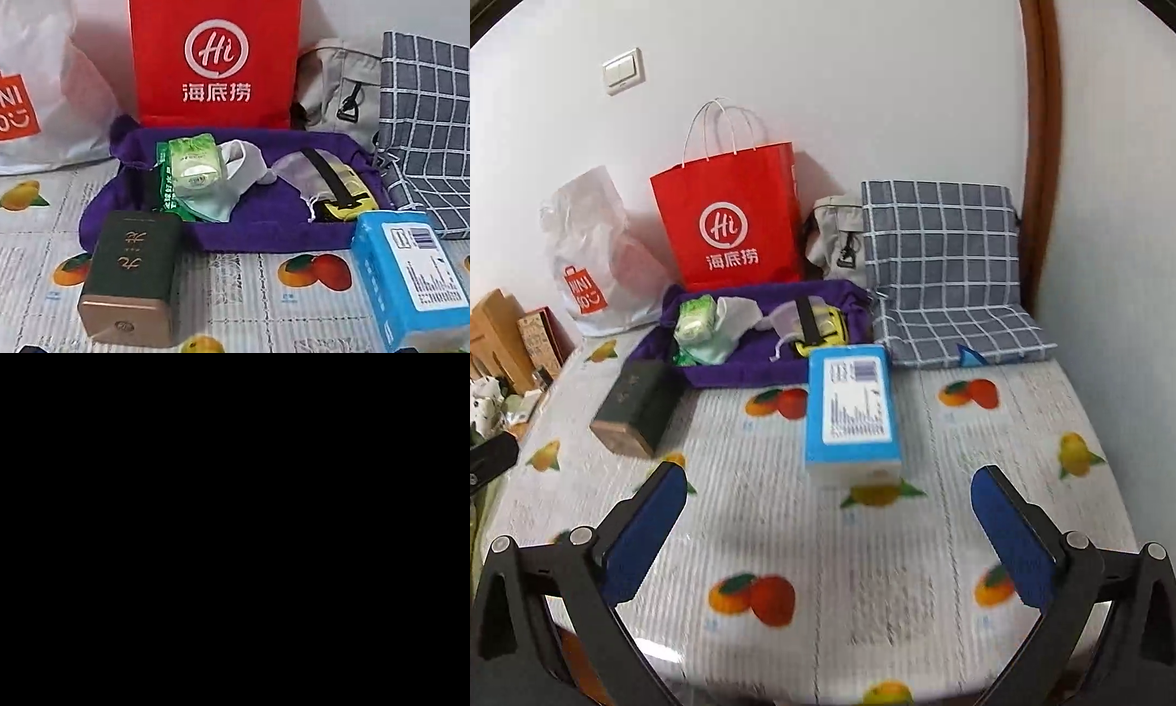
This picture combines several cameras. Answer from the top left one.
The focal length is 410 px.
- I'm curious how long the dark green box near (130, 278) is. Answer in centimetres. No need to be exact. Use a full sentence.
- In the real world, the longest dimension of the dark green box near (130, 278) is about 13 centimetres.
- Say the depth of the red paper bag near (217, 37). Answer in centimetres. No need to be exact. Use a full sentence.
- Along the camera's viewing axis, the red paper bag near (217, 37) is 50 centimetres out.
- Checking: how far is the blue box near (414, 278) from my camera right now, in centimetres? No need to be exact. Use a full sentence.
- Measured from the camera, the blue box near (414, 278) is 36 centimetres away.
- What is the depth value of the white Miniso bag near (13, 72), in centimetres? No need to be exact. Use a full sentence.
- The camera is separated from the white Miniso bag near (13, 72) by 42 centimetres.
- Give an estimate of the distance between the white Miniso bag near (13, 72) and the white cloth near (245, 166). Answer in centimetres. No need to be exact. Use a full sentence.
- The real-world distance between the white Miniso bag near (13, 72) and the white cloth near (245, 166) is approximately 31 centimetres.
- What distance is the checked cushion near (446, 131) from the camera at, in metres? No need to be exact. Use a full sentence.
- The distance from the camera to the checked cushion near (446, 131) is 0.54 metres.
